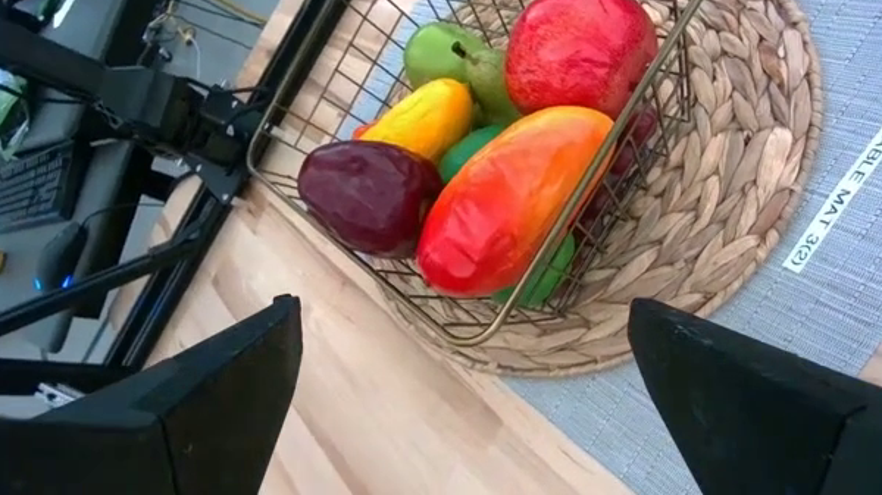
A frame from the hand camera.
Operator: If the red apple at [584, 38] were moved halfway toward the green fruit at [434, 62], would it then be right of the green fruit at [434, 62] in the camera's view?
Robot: Yes
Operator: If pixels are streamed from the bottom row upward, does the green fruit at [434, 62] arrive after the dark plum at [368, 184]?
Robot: Yes
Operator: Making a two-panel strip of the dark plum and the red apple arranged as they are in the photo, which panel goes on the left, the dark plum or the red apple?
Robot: The dark plum
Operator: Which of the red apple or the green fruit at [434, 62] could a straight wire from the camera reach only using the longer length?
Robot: The green fruit
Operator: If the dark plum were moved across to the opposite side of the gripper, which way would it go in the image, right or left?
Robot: Right
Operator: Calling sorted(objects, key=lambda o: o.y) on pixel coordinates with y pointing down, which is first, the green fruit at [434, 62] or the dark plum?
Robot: The green fruit
